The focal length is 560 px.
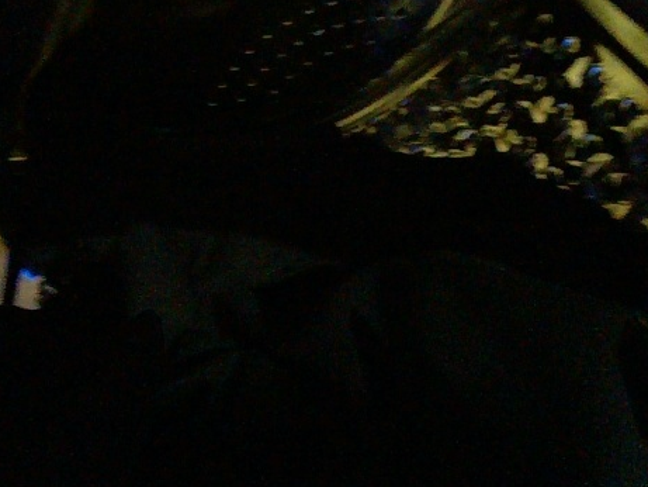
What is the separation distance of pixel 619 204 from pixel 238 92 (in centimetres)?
29.6

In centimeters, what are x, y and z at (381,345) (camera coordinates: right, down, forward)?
(1.8, 3.2, 18.0)

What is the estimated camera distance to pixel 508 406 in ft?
0.450

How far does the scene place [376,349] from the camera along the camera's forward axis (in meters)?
0.180

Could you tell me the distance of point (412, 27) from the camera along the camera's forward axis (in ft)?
1.505

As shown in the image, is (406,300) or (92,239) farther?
(92,239)

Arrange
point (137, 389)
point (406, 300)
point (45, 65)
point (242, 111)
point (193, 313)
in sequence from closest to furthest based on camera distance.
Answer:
point (137, 389), point (406, 300), point (193, 313), point (45, 65), point (242, 111)

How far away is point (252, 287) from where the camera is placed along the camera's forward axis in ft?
0.862

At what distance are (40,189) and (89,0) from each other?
129 millimetres

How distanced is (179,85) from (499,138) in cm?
24.8

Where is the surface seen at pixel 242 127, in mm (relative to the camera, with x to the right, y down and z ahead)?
(-70, -100, 484)

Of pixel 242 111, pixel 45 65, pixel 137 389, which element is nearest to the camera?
pixel 137 389

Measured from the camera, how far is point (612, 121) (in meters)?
0.354

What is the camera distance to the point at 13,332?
0.259 meters

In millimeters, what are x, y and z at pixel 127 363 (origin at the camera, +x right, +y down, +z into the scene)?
(-30, 18, 87)

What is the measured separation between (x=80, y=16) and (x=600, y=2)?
35.4cm

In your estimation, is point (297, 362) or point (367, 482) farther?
point (297, 362)

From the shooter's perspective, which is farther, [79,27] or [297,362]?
[79,27]

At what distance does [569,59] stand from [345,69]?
0.179m

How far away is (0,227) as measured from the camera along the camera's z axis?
1.094 feet

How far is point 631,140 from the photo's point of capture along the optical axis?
343 millimetres

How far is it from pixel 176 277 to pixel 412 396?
14.2 cm

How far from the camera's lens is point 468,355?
154 millimetres
